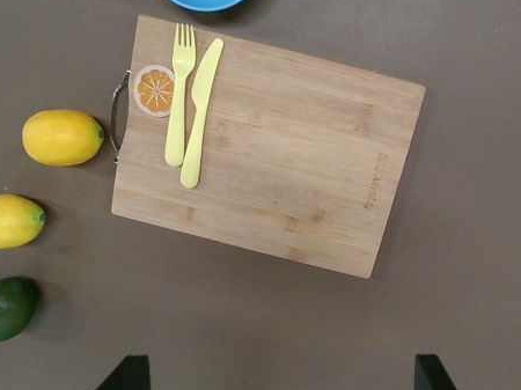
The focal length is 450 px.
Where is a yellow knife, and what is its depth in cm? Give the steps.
Position in the image: (206, 71)
Endpoints: (185, 187), (211, 45)
Apparent size = √((211 - 185)² + (187 - 45)²) = 144 px
True size ≈ 16.5 cm
Depth = focal length × true size / apparent size = 450 × 16.5 / 144 = 51.6 cm
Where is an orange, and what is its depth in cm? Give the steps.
Position in the image: (154, 79)
Endpoints: (151, 114), (154, 65)
Apparent size = √((154 - 151)² + (114 - 65)²) = 49 px
True size ≈ 5.5 cm
Depth = focal length × true size / apparent size = 450 × 5.5 / 49 = 50.5 cm
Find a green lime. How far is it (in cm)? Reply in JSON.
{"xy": [5, 304], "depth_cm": 53.4}
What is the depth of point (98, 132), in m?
0.51
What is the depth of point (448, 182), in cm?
52.5
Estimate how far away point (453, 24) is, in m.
0.49
